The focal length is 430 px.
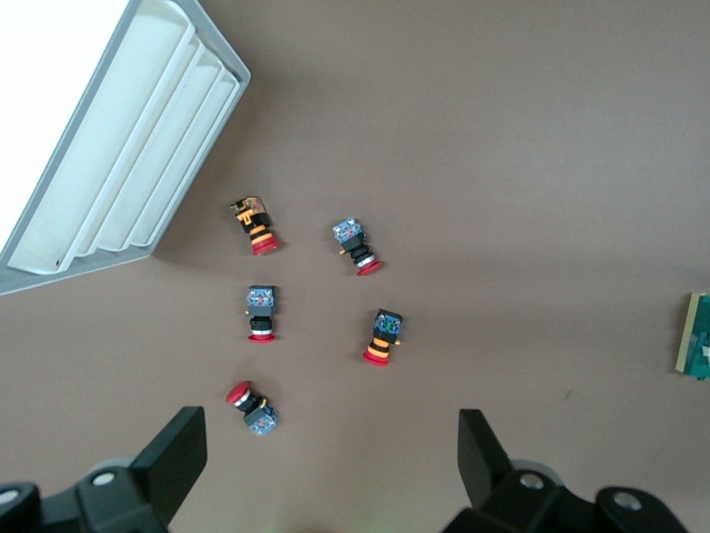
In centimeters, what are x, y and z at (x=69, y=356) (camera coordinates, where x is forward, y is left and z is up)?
(61.9, 42.0, -12.5)

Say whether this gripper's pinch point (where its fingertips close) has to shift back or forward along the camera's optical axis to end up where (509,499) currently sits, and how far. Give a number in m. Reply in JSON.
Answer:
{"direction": "back", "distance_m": 0.065}

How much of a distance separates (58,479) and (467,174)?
75.6cm

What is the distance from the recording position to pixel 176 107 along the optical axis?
0.456m

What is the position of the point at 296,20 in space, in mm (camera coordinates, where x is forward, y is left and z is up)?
(560, 81, 329)

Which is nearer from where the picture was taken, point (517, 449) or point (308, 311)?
point (308, 311)

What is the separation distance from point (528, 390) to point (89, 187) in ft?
2.025

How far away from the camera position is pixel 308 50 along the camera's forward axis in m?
0.566

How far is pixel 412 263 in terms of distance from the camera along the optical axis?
0.612 metres

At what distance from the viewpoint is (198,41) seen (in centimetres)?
40.7

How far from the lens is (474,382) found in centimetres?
64.1

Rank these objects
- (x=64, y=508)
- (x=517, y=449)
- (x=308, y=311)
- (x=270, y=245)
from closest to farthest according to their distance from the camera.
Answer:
(x=64, y=508), (x=270, y=245), (x=308, y=311), (x=517, y=449)

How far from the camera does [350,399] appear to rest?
0.640m

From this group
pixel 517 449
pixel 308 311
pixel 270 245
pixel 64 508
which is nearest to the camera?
pixel 64 508

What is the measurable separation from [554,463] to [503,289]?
294 mm

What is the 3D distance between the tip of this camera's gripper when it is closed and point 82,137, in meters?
0.318

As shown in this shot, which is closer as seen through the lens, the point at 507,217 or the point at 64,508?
the point at 64,508

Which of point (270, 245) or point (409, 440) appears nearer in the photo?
point (270, 245)

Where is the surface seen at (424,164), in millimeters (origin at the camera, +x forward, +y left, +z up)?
(592, -91, 146)

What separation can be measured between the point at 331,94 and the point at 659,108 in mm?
453

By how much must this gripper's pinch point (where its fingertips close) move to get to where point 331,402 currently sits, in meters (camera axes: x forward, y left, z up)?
(0.476, 0.030, -0.133)

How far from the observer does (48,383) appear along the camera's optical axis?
2.048 ft

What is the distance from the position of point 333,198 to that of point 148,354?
13.85 inches

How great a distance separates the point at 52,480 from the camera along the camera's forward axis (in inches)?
25.46

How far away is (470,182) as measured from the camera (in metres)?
0.597

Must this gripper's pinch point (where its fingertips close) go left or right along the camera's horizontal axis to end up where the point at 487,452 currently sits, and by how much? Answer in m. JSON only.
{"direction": "right", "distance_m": 0.047}

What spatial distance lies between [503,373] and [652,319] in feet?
0.777
